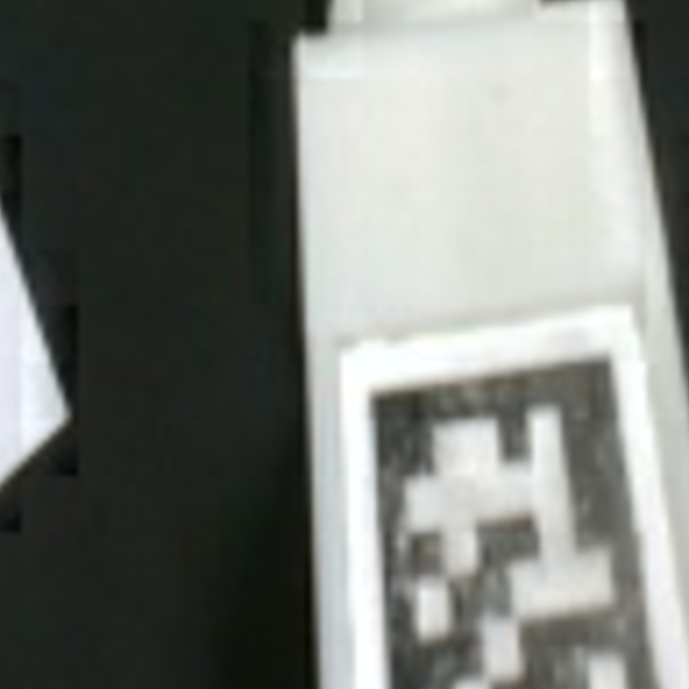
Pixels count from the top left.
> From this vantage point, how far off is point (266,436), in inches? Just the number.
4.8
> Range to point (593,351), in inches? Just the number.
3.6
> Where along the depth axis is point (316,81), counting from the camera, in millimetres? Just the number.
101
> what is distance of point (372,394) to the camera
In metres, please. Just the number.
0.090
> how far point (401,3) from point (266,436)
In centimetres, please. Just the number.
3.1
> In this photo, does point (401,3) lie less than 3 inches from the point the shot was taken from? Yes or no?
no
